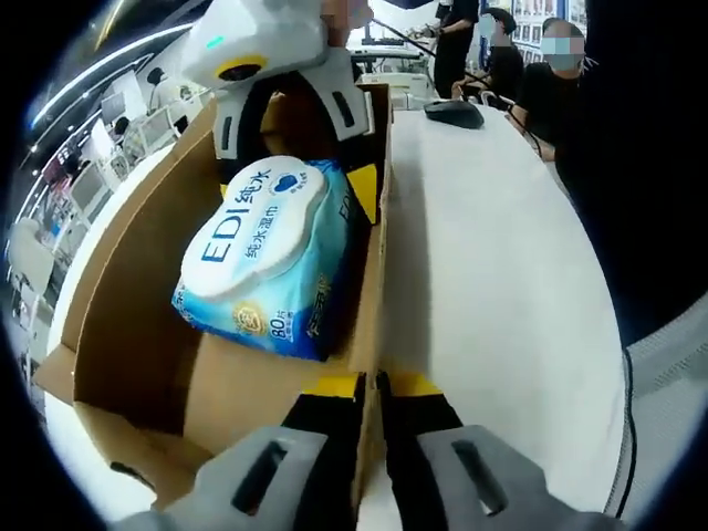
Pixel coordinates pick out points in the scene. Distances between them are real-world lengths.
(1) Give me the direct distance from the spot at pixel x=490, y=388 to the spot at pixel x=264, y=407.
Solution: ~0.136 meters
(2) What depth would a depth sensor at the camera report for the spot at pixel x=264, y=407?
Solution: ~0.113 meters
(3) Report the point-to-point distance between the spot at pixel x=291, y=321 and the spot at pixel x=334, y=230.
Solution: ~0.057 meters
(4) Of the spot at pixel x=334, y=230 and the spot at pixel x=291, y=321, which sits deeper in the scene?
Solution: the spot at pixel x=334, y=230
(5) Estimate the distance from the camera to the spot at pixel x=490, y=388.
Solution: ~0.112 meters
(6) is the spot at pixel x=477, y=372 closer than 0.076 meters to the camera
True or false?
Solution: false
